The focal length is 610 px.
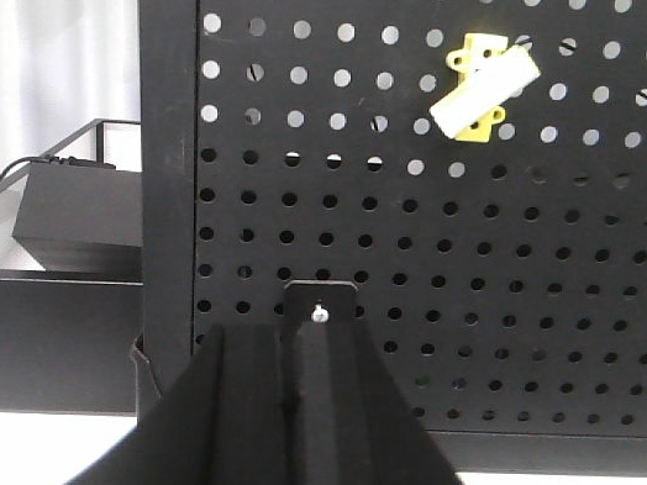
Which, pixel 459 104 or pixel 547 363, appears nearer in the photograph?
pixel 459 104

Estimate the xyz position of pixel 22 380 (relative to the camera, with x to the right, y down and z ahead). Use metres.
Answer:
(-0.142, 0.065, 0.285)

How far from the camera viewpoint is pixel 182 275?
237 millimetres

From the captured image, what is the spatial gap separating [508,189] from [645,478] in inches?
6.34

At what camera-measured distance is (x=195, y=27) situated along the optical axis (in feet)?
0.664

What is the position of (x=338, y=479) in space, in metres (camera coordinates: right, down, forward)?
(0.002, 0.027, 0.071)

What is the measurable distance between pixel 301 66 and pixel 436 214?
77 millimetres

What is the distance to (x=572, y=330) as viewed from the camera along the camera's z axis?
0.858ft

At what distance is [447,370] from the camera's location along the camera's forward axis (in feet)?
0.870

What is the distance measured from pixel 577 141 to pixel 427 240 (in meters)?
0.065

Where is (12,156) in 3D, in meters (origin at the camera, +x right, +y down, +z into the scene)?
(-0.472, -0.131, 0.901)

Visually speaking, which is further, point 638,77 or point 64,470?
point 64,470

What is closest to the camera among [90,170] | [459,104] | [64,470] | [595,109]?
[459,104]

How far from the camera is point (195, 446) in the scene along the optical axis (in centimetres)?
7.3

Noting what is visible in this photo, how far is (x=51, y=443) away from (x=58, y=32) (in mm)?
754

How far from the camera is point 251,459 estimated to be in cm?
7.5

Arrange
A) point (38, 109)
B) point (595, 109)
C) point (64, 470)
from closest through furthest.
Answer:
point (595, 109) → point (64, 470) → point (38, 109)

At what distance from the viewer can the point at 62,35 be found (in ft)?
2.838

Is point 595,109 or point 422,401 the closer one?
point 595,109

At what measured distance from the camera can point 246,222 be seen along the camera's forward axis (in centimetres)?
23.3

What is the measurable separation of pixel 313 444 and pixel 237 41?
0.163 meters

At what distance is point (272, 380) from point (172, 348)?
167 millimetres

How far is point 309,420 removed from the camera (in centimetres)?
8.2
